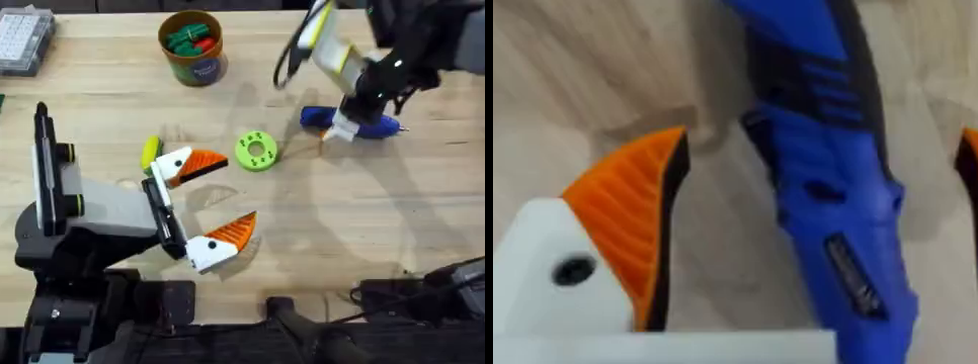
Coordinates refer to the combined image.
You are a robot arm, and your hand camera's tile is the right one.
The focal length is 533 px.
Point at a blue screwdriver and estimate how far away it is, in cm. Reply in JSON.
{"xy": [815, 155], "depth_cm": 20.2}
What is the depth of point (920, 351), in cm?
31.2
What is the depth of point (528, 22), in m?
0.20
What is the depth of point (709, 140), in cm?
23.2
